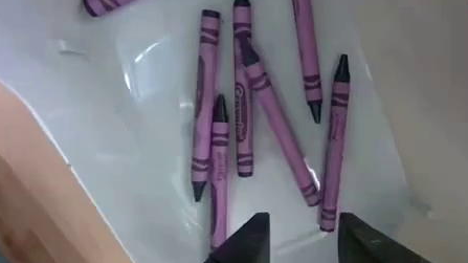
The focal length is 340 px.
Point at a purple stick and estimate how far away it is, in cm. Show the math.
Position in the image: (209, 39)
Endpoints: (197, 201), (212, 10)
Span in pixels = √((212 - 197)² + (201 - 10)²) = 192 px
Real span ≈ 9.2 cm
Distance = focal length · real span / span in pixels = 340 · 9.2 / 192 = 16.3 cm
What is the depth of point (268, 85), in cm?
16.8
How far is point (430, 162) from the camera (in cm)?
15.8
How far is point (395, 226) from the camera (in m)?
0.196
